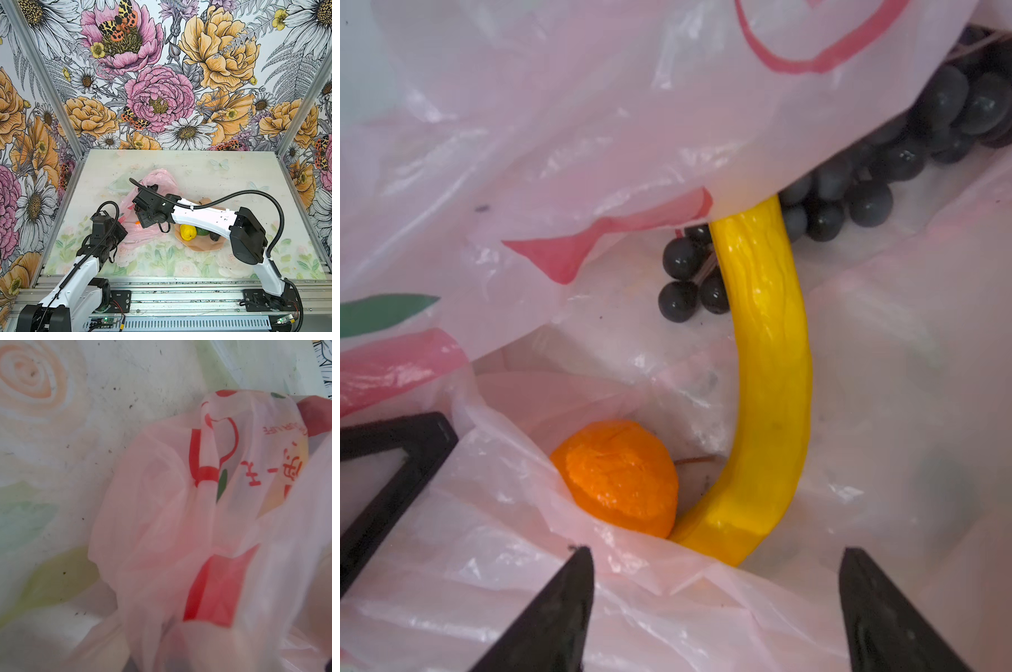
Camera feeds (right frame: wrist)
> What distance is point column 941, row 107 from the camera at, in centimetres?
12.5 centimetres.
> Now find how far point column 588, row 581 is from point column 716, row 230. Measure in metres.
0.108 metres.
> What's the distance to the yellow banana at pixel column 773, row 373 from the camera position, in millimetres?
134 millimetres.
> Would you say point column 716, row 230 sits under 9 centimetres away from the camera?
No.
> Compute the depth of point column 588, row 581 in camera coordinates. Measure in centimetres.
8.6 centimetres.
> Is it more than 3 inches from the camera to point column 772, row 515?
Yes.
